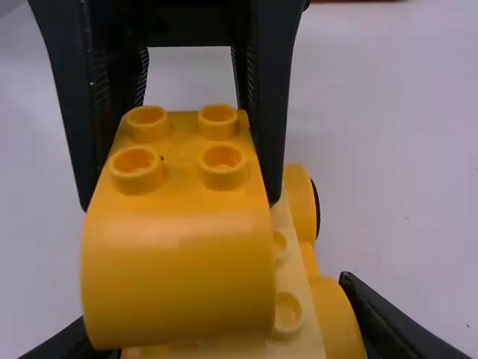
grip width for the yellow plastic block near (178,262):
0.032m
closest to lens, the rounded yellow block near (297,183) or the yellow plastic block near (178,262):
the yellow plastic block
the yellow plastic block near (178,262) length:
0.048m
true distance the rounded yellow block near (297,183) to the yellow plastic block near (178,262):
0.061m
